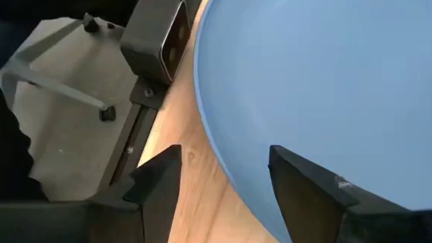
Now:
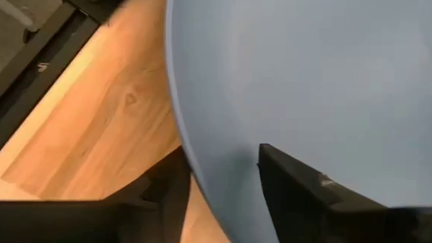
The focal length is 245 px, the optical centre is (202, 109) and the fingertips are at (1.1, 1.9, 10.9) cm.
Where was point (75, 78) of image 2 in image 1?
[151, 151]
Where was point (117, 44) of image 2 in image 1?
[172, 120]
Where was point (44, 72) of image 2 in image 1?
[132, 153]
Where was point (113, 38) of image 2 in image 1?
[168, 117]
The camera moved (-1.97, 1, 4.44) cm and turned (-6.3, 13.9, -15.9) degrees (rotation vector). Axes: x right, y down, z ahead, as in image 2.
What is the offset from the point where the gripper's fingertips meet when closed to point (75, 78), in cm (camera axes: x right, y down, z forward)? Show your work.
In image 1: (151, 151)
Lens distortion: small
Without the rotation = (151, 151) rotated by (6.3, -13.9, 15.9) degrees = (79, 101)
Shift in y = 101 - 78 = 23 px
Pixels from centre = 101 - 109 = -8 px
Depth = (focal length · move down - pixels from centre · move ahead) / shift = (245 · 1 - (-8) · 4.44) / 23 = (245 - (-35.52)) / 23 = 280.52 / 23 = 12.2 cm
Right of the camera = (x - centre x) · depth / focal length = (75 - 202) · 12.2 / 245 = -6.3 cm
Down from the camera = (y - centre y) · depth / focal length = (78 - 109) · 12.2 / 245 = -1.5 cm
From the fingertips = (right, down, depth) - fingertips = (-6.3, -1.5, 12.2) - (1.1, 1.9, 10.9) = (-7.4, -3.4, 1.3) cm
Between the fingers? no
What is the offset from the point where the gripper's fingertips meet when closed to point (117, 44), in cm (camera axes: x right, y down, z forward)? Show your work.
In image 1: (172, 120)
Lens distortion: small
Without the rotation = (172, 120) rotated by (6.3, -13.9, 15.9) degrees = (111, 75)
Shift in y = 75 - 44 = 31 px
Pixels from centre = 75 - 109 = -34 px
Depth = (focal length · move down - pixels from centre · move ahead) / shift = (245 · 1 - (-34) · 4.44) / 31 = (245 - (-150.96)) / 31 = 395.96 / 31 = 12.8 cm
Right of the camera = (x - centre x) · depth / focal length = (117 - 202) · 12.8 / 245 = -4.4 cm
Down from the camera = (y - centre y) · depth / focal length = (44 - 109) · 12.8 / 245 = -3.4 cm
From the fingertips = (right, down, depth) - fingertips = (-4.4, -3.4, 12.8) - (1.1, 1.9, 10.9) = (-5.5, -5.3, 1.9) cm
Between the fingers? no
